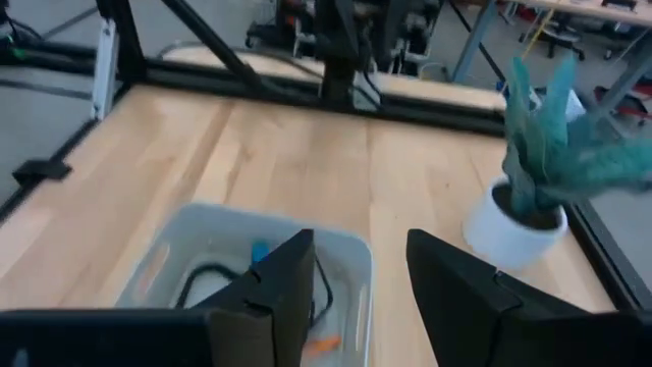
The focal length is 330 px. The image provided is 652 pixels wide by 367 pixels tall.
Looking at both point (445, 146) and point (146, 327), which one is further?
point (445, 146)

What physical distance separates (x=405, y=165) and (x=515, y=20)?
4.108 m

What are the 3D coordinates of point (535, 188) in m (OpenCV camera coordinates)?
(0.215, 0.003, 0.337)

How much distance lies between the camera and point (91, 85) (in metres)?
0.560

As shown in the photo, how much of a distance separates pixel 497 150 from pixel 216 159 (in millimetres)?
478

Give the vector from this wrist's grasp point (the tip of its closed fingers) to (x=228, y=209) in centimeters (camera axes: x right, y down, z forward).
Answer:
(-10.7, 0.6, 21.2)

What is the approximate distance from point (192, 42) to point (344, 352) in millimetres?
662

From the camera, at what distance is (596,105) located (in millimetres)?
2489

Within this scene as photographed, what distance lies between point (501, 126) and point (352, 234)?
0.452 meters

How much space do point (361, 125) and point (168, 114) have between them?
0.321m

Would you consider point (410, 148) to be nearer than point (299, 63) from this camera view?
Yes

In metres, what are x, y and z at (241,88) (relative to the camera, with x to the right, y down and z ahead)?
(-0.153, -0.173, 0.588)

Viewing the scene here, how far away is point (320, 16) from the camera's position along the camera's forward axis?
1.220 feet

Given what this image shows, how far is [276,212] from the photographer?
0.423 meters

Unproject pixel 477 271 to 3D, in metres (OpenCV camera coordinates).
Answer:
(0.034, 0.019, 0.074)

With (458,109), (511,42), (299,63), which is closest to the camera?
(458,109)

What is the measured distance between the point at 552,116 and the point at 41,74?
30.42 inches

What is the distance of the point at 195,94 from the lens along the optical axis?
1.905 feet

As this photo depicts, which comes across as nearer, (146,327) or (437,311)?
(146,327)

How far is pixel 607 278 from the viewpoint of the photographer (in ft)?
1.341

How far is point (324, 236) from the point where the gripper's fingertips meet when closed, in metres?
0.220

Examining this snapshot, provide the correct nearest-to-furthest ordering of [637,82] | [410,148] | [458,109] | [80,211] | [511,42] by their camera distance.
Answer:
[80,211] < [410,148] < [458,109] < [637,82] < [511,42]

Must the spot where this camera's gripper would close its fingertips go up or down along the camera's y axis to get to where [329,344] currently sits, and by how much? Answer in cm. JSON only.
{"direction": "down", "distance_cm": 13.0}

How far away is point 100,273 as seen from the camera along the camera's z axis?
336 millimetres

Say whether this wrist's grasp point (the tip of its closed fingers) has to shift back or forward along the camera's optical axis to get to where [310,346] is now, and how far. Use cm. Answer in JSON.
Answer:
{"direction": "forward", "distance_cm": 19.5}

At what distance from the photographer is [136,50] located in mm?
545

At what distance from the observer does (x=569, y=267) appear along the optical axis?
42.4 cm
